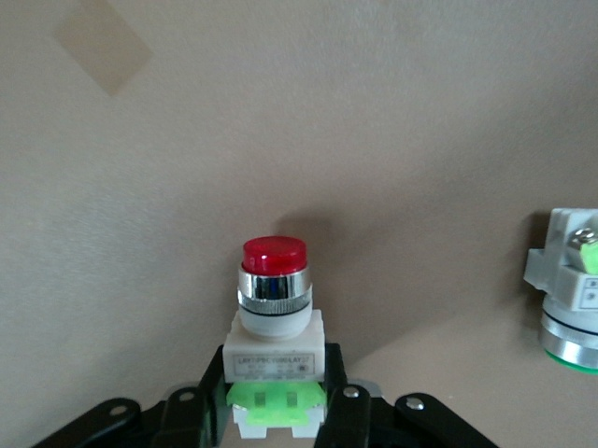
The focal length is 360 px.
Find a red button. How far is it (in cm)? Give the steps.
Location: (268, 256)
Endpoints: (244, 256), (306, 256)
Span in the image = 306 − 244 = 62 px
Actual span ≈ 2.2 cm
Distance from the camera = focal length × actual span ÷ span in the image = 360 × 2.2 ÷ 62 = 12.8 cm
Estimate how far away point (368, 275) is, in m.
0.155
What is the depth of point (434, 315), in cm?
16.0
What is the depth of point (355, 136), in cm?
14.0
